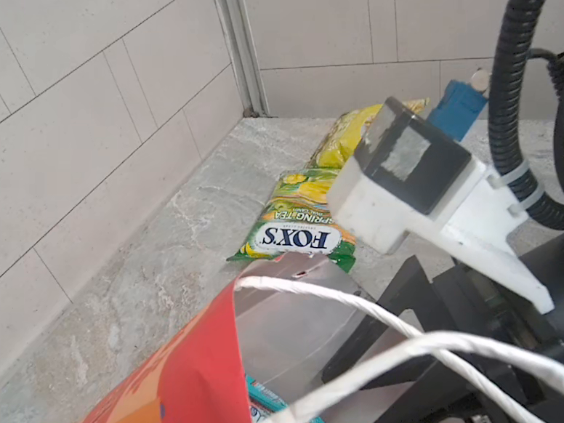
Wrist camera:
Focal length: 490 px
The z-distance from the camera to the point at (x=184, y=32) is 30 in.
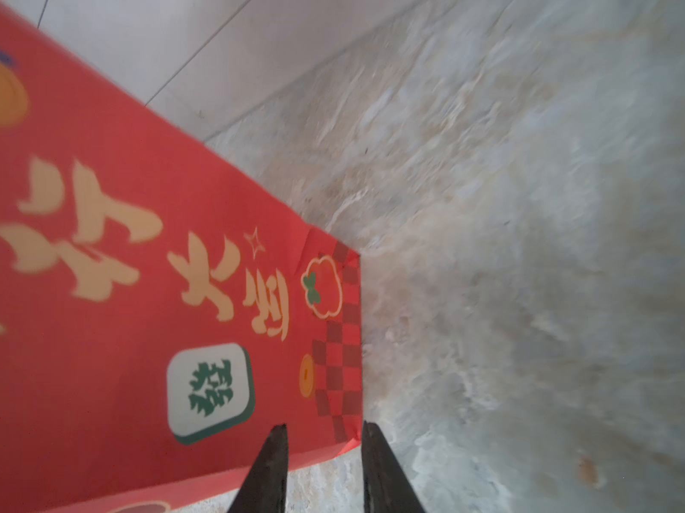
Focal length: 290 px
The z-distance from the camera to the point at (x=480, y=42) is 8 in.
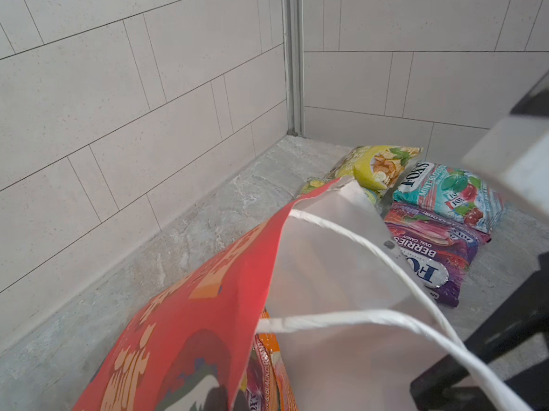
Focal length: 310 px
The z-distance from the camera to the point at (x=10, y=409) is 13 in.
